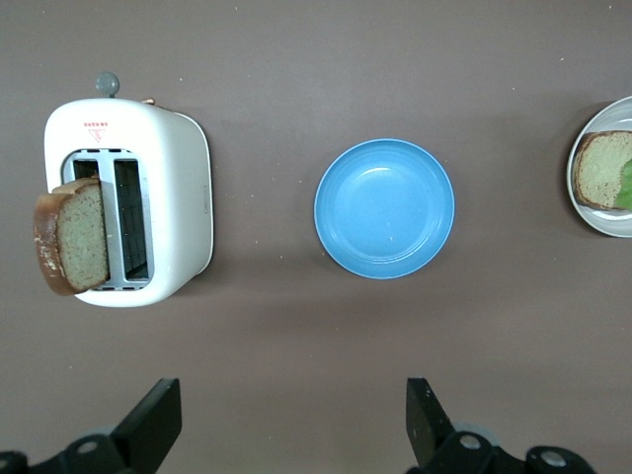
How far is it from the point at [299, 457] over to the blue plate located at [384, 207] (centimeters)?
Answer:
43.5cm
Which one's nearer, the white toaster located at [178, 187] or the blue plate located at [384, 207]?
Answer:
the white toaster
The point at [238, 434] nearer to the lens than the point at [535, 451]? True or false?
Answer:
false
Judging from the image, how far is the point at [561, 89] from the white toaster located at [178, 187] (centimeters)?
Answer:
53.1cm
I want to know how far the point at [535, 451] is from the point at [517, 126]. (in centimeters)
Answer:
54.3cm
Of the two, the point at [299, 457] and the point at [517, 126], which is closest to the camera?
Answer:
the point at [517, 126]
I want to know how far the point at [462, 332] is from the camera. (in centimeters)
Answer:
59.6cm
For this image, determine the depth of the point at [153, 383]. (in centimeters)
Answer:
60.5cm
